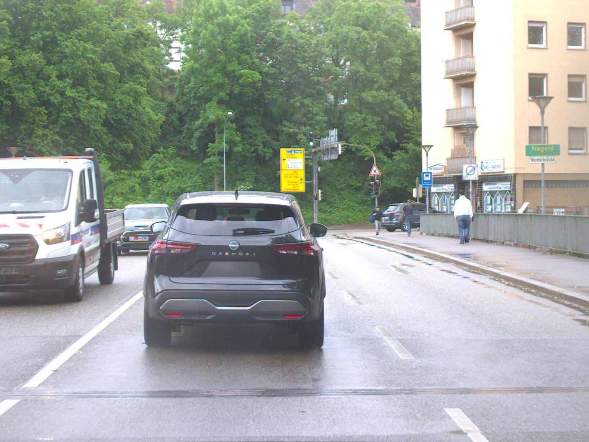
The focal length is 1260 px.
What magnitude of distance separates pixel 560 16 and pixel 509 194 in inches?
396

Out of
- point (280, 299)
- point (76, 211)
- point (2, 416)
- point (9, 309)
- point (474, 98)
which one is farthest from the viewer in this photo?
point (474, 98)

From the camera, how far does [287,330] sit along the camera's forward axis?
12.6 m

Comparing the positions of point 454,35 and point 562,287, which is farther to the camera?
point 454,35

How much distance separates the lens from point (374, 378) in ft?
36.4

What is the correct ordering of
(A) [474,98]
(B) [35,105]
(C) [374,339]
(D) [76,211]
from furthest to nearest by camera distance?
(A) [474,98]
(B) [35,105]
(D) [76,211]
(C) [374,339]

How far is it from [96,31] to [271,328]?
58814 millimetres

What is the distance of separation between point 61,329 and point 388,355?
13.8 ft

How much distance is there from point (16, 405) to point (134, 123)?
61.3 meters

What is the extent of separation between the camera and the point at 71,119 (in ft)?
218

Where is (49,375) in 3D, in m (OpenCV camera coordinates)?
(-2.11, 1.33, 10.87)

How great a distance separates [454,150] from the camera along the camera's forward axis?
250 ft

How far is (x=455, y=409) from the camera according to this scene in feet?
30.5

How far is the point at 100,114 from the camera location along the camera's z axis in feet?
218

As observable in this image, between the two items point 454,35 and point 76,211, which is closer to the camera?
point 76,211

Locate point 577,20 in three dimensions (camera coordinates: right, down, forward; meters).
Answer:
(15.52, -10.96, 69.51)

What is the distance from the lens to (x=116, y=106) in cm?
6639

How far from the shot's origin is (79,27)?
69496 millimetres

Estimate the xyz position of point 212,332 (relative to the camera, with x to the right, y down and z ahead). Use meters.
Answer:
(-0.78, 1.05, 11.95)

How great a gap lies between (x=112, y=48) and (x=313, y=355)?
2295 inches

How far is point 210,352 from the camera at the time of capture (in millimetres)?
12093

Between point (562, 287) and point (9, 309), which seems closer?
point (9, 309)

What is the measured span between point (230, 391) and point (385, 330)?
185 inches
